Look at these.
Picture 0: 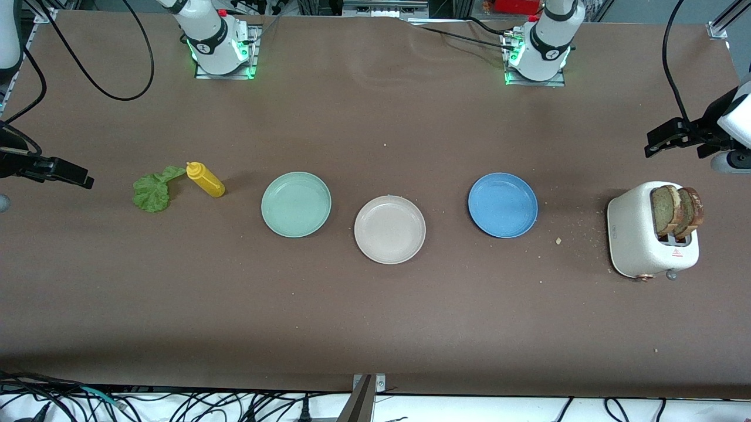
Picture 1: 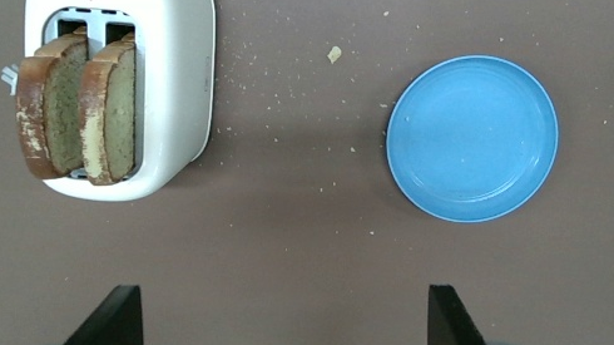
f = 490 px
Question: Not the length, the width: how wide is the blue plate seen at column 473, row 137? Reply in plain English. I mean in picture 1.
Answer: I'd put it at 200 mm.

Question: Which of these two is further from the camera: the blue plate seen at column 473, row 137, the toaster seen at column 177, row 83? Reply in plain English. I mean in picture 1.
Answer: Farther: the blue plate

